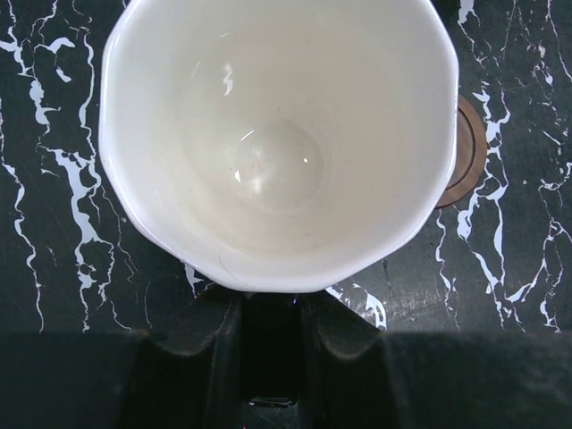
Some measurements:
Query: Distance, the spot at <379, 166> to the cup at <275, 144>?
[A] 3.8 cm [B] 2.1 cm
Result: A
Query: Any idea how far the spot at <136, 26> is from the spot at <74, 222>?
[A] 18.5 cm [B] 27.1 cm
Result: A
Query: depth from camera for the cup at <275, 144>
[A] 7.6 cm [B] 12.5 cm
Result: B
Query: is the spot at <404, 43> further away than 4.2 cm from cam
[A] No [B] Yes
Result: B
Query: what is distance of the spot at <185, 141> to the camera
[A] 5.2 cm [B] 10.5 cm [C] 7.4 cm
Result: B
Query: How far is the spot at <427, 244> from where the picture was taken?
[A] 8.3 cm [B] 27.3 cm [C] 4.6 cm [D] 15.1 cm
Result: B
Query: Am I right that the spot at <74, 222> is closer to the camera than the spot at <379, 166>, or not?
[A] No [B] Yes
Result: A
